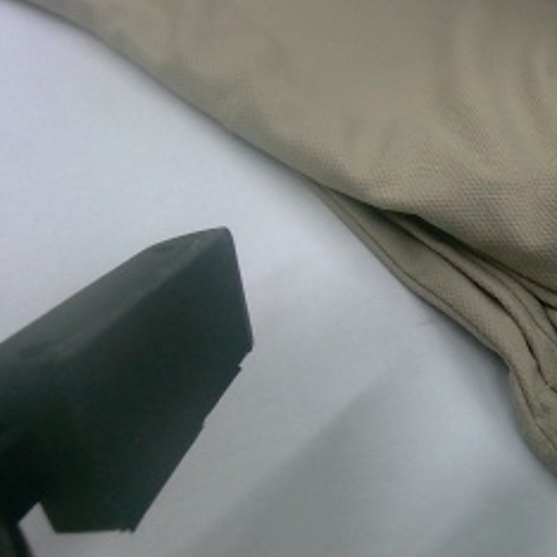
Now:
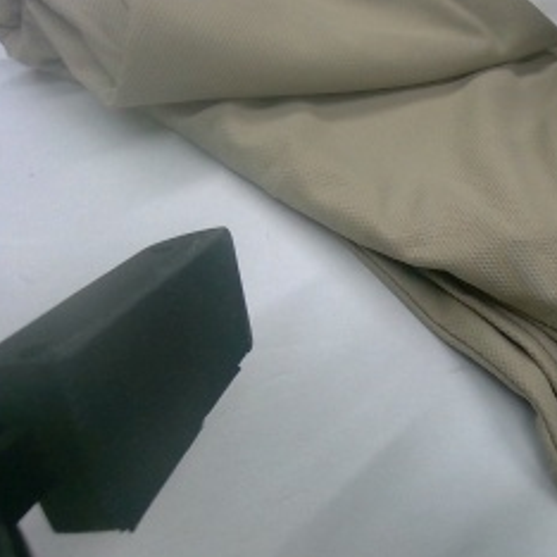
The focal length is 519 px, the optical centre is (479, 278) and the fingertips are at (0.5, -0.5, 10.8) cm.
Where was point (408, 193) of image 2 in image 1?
[377, 130]
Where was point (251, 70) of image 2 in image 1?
out of view
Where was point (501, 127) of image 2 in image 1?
[481, 66]
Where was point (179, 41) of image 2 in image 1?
out of view
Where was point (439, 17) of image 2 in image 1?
out of view
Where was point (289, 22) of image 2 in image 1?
out of view
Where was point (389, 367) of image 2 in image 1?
[351, 317]
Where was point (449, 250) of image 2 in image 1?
[420, 192]
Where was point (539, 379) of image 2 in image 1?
[513, 333]
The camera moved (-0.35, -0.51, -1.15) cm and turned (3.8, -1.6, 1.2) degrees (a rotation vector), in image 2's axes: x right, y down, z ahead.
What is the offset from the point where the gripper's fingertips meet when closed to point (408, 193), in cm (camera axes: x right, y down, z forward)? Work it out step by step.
In image 1: (377, 130)
Lens distortion: small
With the camera's turn undone = (377, 130) rotated by (-3.8, 1.6, -1.2) degrees = (391, 169)
Shift in y = 169 - 193 = -24 px
Pixels from centre = 169 - 278 = -109 px
Depth = (focal length * move down - pixels from centre * move ahead) / shift = (519 * (-0.51) - (-109) * (-1.15)) / (-24) = (-264.69 - 125.35) / (-24) = -390.04 / (-24) = 16.3 cm
Right of the camera = (x - centre x) * depth / focal length = (408 - 479) * 16.3 / 519 = -2.2 cm
Down from the camera = (y - centre y) * depth / focal length = (193 - 278) * 16.3 / 519 = -2.7 cm
Offset = (right, down, depth) - fingertips = (-2.2, -2.7, 16.3) - (0.5, -0.5, 10.8) = (-2.7, -2.2, 5.5) cm
Would closing now pinch that exact spot? no
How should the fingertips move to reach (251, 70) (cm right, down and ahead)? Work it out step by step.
In image 1: out of view, so can't triangulate
Estimated depth ≈ 17.0 cm
Right of the camera = (x - centre x) * depth / focal length = (251 - 479) * 17.0 / 519 = -7.5 cm
Down from the camera = (y - centre y) * depth / focal length = (70 - 278) * 17.0 / 519 = -6.8 cm
Offset = (right, down, depth) - fingertips = (-7.5, -6.8, 17.0) - (0.5, -0.5, 10.8) = (-8.0, -6.3, 6.2) cm
Would closing now pinch that exact spot? no
